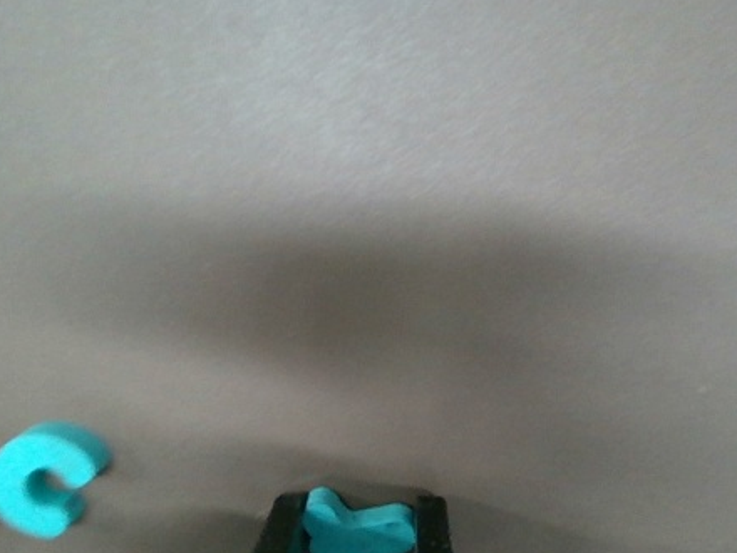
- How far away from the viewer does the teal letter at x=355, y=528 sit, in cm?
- 14.8 cm from the camera.
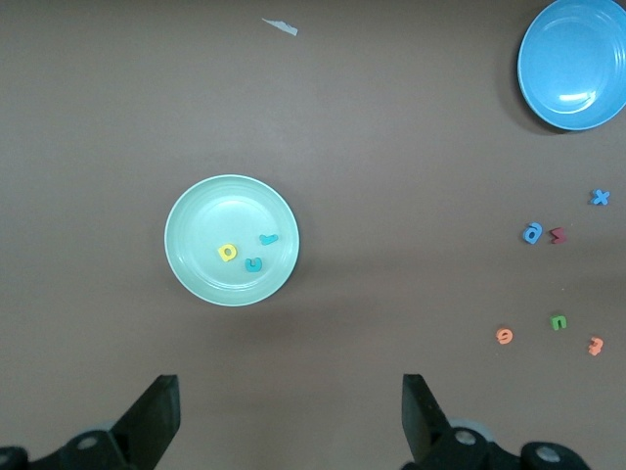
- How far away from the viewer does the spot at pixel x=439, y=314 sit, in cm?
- 63.2 cm from the camera.
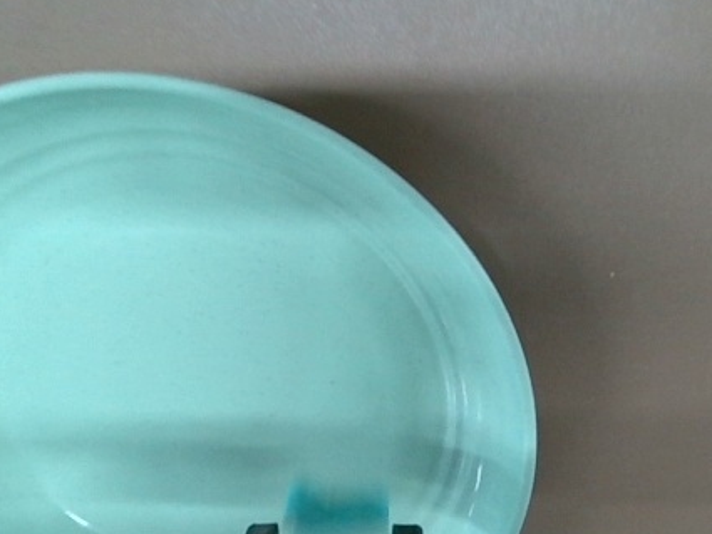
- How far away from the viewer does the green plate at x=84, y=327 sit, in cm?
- 18.4 cm from the camera.
